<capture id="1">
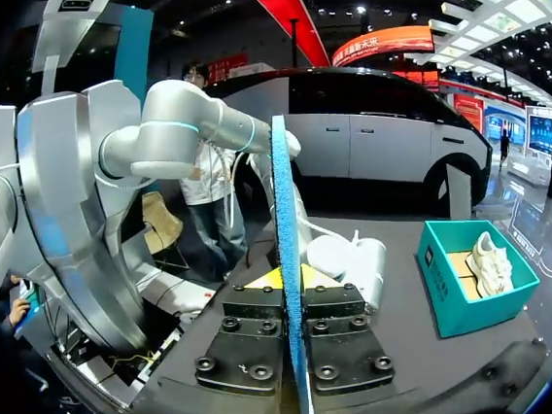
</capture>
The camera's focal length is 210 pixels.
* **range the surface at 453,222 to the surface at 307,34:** 587 cm.
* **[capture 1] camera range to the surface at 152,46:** 358 cm.
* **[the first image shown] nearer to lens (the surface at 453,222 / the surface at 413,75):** The surface at 453,222.
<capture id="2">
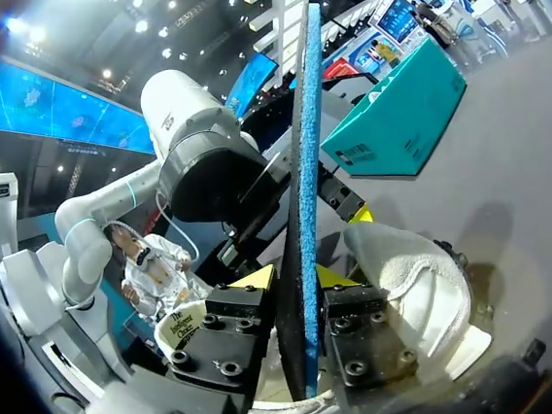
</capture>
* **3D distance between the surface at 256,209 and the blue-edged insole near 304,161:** 11 cm.
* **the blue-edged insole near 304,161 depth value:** 8 cm.
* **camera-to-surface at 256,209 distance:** 18 cm.
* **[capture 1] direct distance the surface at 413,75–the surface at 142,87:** 567 cm.
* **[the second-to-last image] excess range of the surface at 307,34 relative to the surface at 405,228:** 328 cm.
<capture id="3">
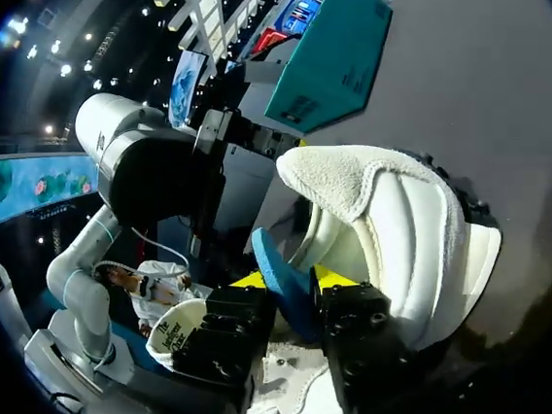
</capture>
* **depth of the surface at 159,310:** 117 cm.
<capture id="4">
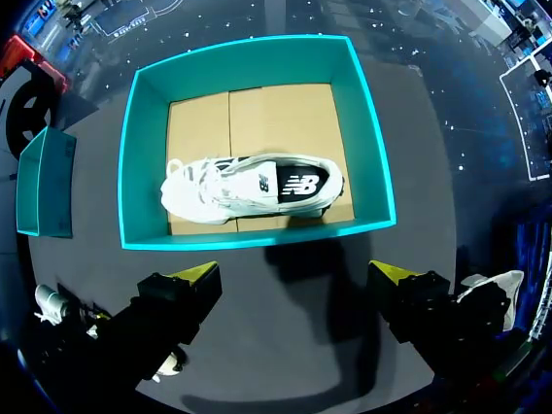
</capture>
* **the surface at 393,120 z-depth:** 37 cm.
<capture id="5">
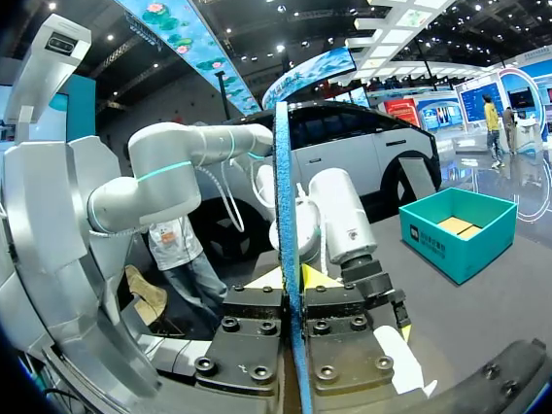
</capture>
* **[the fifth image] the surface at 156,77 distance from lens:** 462 cm.
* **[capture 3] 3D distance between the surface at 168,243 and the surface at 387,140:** 289 cm.
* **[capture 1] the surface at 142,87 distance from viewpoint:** 177 cm.
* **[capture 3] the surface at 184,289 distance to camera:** 125 cm.
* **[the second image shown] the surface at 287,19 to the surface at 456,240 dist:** 735 cm.
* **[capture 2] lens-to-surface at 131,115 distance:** 402 cm.
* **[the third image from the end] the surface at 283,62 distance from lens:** 223 cm.
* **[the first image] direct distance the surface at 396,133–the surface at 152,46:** 626 cm.
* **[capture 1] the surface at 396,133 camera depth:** 200 cm.
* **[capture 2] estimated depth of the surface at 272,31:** 476 cm.
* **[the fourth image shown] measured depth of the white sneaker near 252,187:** 26 cm.
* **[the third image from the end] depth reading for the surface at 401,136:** 18 cm.
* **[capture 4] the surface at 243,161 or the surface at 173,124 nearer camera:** The surface at 243,161.
